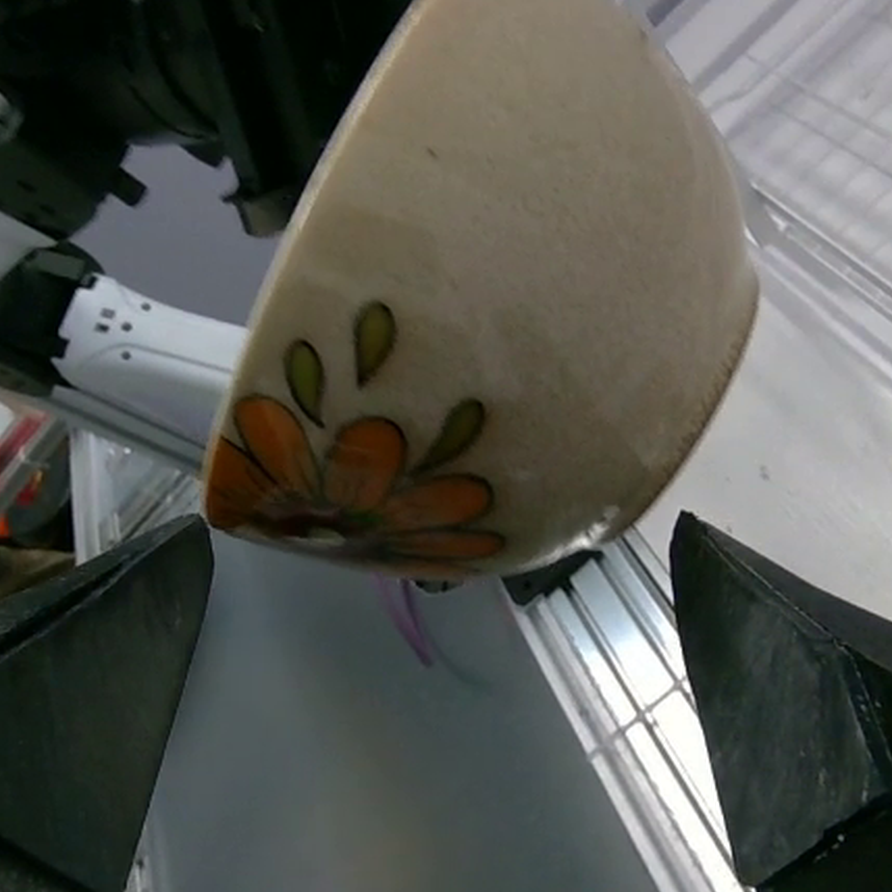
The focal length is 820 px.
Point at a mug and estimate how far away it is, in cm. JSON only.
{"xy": [502, 319], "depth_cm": 10.5}
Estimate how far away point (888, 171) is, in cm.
52.4
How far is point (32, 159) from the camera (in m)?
0.276
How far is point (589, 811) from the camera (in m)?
0.477
